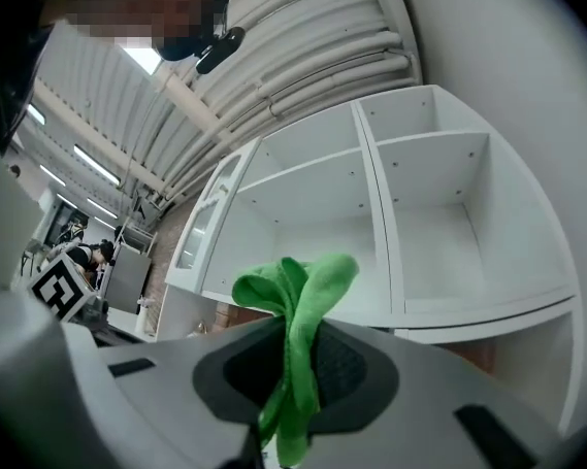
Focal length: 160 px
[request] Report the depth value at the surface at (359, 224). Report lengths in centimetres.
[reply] 48.5 centimetres
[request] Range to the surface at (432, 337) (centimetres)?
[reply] 11.2 centimetres
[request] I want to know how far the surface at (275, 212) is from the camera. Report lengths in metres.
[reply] 0.562 metres
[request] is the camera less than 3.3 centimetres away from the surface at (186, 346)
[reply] No
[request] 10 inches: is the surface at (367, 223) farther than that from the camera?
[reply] Yes
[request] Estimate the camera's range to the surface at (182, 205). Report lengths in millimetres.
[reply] 2352 millimetres
